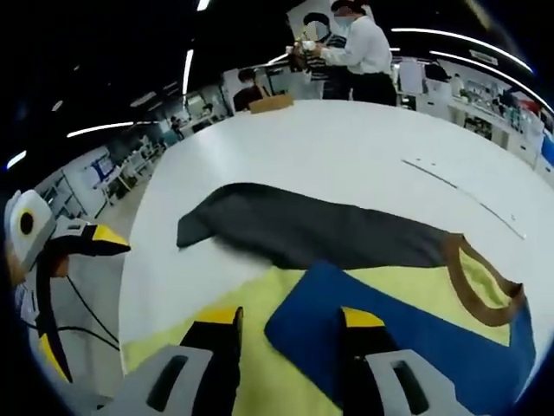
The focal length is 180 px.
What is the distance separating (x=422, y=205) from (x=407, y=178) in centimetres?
7.0

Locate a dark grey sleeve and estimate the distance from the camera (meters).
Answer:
(303, 230), 0.205 meters

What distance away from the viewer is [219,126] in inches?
44.22

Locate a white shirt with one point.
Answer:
(359, 52)

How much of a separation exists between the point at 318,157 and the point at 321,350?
333 millimetres

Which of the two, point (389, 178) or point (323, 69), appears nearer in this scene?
point (389, 178)

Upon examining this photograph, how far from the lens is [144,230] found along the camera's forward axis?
0.312m

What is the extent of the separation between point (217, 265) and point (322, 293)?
0.418 feet

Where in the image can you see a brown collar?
[474, 290]

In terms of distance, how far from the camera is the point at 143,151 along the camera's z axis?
357.0 cm

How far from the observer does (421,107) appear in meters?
1.264

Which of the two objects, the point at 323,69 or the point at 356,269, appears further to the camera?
the point at 323,69

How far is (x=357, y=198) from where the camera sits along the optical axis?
236 millimetres

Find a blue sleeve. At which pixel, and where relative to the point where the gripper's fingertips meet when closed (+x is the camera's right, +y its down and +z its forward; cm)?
(415, 342), offset (9.0, 3.8, -3.4)

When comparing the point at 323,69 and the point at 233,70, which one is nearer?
the point at 323,69

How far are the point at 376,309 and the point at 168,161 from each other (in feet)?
3.275

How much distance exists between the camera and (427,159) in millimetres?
274

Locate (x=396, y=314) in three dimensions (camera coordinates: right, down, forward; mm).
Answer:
(89, 74, 117)

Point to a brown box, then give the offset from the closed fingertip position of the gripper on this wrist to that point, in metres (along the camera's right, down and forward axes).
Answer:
(271, 103), offset (-0.106, -0.816, 0.855)

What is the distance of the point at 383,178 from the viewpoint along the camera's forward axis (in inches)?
10.06

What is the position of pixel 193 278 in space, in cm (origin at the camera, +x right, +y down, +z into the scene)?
(-11.3, 6.7, 19.7)

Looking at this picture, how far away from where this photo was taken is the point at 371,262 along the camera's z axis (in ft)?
0.523
